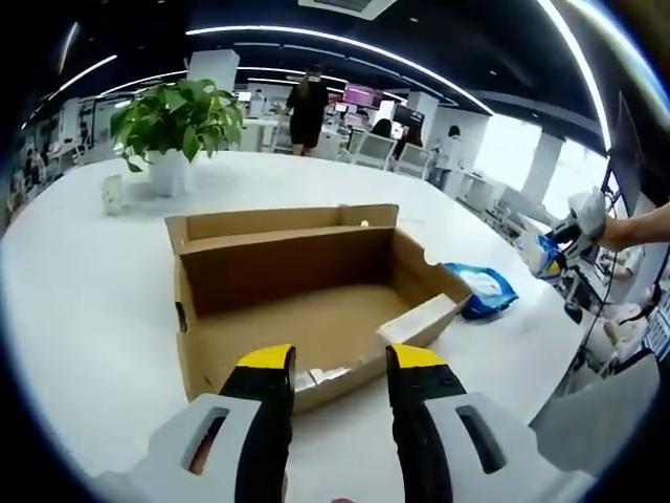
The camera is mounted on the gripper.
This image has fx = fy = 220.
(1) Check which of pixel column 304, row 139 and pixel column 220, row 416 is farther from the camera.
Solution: pixel column 304, row 139
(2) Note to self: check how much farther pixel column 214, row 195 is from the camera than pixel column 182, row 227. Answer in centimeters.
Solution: 22.5
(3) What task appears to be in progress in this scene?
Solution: Handheld grippers appear to be used to handle items around an open container on a table.
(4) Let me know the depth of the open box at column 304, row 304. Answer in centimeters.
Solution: 27.5
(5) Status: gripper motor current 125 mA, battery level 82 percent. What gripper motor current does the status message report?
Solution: 125 mA
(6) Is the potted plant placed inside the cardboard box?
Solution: No, the potted plant stands on the table behind the box.
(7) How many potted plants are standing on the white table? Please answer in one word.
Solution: One
